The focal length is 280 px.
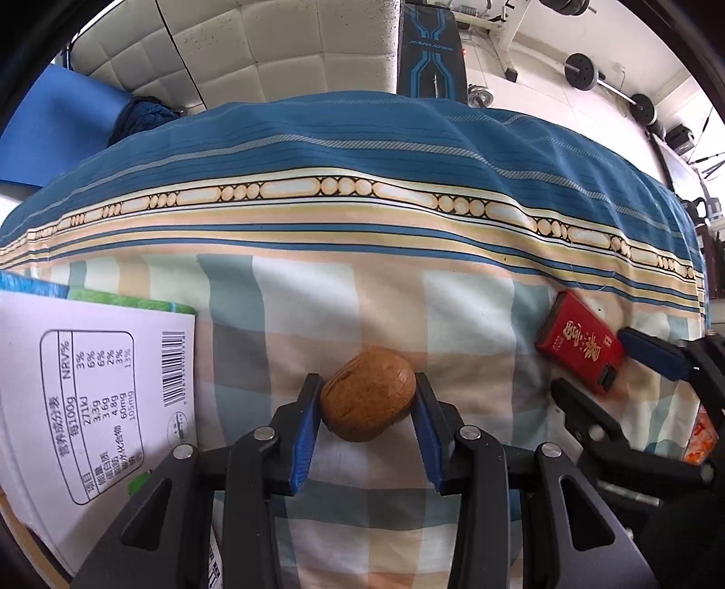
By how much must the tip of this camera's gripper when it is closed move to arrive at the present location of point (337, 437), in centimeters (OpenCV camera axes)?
(-1.2, 2.4, -1.4)

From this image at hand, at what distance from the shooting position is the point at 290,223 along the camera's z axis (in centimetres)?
11.5

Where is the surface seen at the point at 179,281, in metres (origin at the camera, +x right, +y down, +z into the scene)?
(-0.092, -0.013, 0.116)

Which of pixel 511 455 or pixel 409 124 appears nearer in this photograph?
pixel 511 455

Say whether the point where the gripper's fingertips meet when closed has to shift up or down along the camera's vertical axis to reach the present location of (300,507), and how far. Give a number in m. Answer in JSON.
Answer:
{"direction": "down", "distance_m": 0.068}

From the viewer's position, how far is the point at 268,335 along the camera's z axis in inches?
4.65

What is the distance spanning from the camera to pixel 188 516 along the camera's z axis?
0.041 m

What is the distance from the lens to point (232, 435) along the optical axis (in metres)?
0.117

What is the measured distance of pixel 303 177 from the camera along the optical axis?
0.113 metres

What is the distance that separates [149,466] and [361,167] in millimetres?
154

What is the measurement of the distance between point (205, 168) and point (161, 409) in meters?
0.118

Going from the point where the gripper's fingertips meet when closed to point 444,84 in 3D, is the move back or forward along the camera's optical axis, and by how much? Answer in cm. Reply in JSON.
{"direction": "forward", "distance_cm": 63.6}

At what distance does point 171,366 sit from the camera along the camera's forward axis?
0.096m

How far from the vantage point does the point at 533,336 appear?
11.8cm

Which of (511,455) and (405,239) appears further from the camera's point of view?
(405,239)

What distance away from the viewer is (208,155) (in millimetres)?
116

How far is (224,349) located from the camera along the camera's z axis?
0.118 m

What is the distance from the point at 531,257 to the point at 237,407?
0.157 meters

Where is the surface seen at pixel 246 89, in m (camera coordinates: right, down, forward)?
(-0.229, -0.423, 0.377)

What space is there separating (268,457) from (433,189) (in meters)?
0.121

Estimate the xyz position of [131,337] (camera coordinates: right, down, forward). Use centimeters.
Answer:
(-8.0, 1.0, 7.0)

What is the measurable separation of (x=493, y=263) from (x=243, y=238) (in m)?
0.114

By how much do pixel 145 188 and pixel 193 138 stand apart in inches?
1.62

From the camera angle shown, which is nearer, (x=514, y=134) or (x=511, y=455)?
(x=511, y=455)

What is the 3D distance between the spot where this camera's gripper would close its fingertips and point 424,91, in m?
1.075
